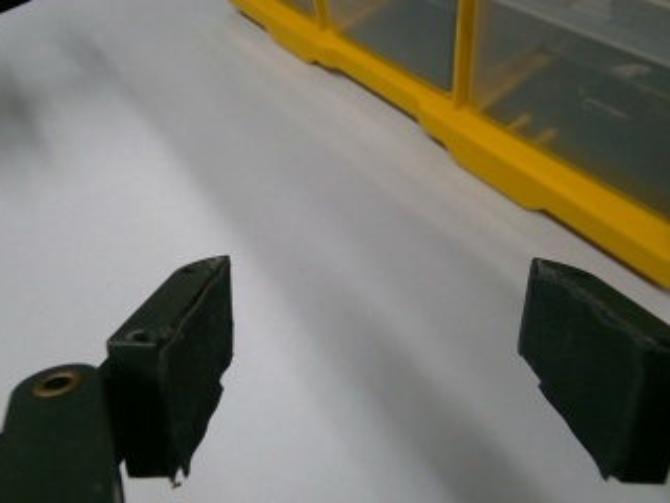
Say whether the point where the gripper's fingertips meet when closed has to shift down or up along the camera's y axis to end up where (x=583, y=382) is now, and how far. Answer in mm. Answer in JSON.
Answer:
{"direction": "down", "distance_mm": 17}

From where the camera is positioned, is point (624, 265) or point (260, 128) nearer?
point (624, 265)

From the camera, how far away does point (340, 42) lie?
0.291 metres

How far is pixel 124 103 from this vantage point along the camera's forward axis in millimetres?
342

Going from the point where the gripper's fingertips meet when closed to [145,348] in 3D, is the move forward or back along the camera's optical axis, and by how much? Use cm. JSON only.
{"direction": "back", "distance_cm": 4.6}

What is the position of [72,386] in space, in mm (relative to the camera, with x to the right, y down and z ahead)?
(-37, 19, 64)

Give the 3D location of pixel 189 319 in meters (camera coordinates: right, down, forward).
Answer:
(-0.025, 0.012, 0.077)

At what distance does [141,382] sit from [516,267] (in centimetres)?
17.5

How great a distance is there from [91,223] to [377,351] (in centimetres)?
19.2

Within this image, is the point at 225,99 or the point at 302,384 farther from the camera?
the point at 225,99

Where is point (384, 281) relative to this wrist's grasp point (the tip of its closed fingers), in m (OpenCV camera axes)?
(0.015, 0.008, 0.099)

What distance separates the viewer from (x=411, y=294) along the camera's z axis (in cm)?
20.5

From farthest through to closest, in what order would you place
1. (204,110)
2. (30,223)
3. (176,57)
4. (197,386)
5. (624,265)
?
(176,57) → (204,110) → (30,223) → (624,265) → (197,386)

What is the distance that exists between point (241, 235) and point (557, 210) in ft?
0.509

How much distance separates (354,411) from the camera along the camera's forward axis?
0.180 m

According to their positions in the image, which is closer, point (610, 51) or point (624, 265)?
point (610, 51)

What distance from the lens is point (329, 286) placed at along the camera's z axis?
0.707 ft

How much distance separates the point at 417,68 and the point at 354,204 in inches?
3.24

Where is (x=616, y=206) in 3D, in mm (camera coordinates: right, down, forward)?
(116, -19, 187)

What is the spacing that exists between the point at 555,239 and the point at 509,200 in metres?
0.030

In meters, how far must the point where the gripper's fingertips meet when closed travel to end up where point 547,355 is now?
0.043

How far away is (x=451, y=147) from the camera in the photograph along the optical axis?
9.47 inches

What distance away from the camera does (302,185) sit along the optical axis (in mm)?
257

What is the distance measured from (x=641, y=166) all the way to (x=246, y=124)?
8.75 inches

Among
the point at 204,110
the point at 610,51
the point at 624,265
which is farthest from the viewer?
the point at 204,110

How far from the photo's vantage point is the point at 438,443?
0.168 meters

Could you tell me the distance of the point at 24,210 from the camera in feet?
0.954
